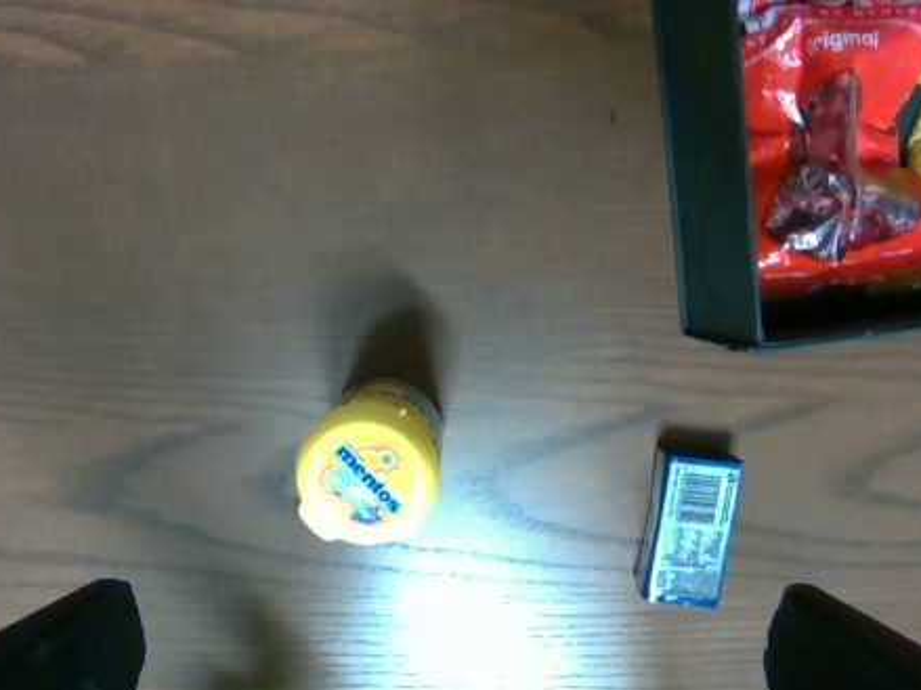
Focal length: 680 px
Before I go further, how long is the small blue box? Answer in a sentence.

The maximum extent of the small blue box is roughly 7.6 cm.

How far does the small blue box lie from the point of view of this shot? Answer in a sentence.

Seen from the camera, the small blue box lies at a depth of 33.1 cm.

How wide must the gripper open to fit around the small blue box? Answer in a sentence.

The small blue box measures 4.2 cm across.

